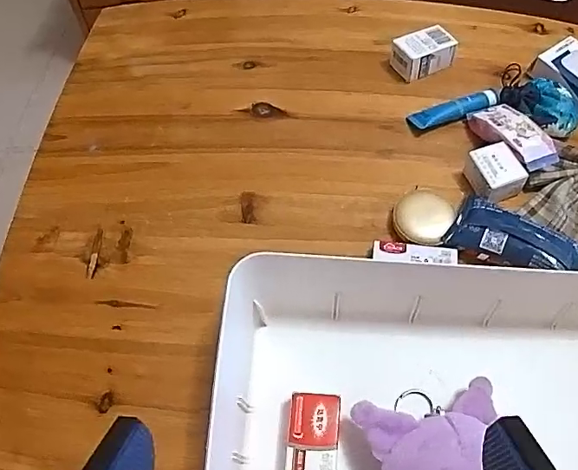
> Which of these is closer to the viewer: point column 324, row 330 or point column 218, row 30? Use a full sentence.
The nearer to the camera, of point column 324, row 330 and point column 218, row 30, is point column 324, row 330.
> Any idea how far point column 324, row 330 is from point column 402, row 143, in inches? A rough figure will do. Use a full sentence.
A straight line from point column 324, row 330 to point column 402, row 143 would be 8 inches long.
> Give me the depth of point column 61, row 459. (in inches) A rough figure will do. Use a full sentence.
Point column 61, row 459 appears at a camera distance of 13 inches.
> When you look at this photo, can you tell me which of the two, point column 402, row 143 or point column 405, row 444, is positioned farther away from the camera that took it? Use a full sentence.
Comparing point column 402, row 143 with point column 405, row 444, the object at greater depth is point column 402, row 143.
